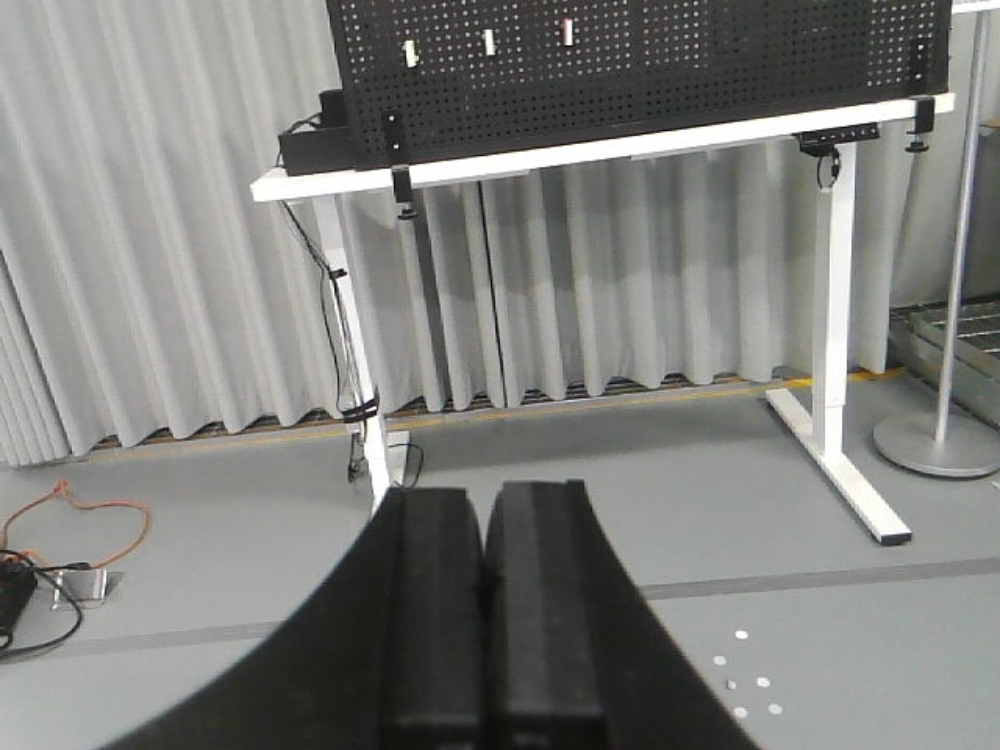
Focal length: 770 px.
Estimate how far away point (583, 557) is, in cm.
9.6
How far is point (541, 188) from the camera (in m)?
1.999
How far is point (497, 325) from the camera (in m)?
2.119
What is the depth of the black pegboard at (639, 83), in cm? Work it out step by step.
Actual size: about 97.9 cm
Opposite edges: (344, 83), (946, 83)
Size in the image = 946 - 344 = 602 px
Depth = focal length * actual size / size in the image = 770 * 97.9 / 602 = 125.2 cm
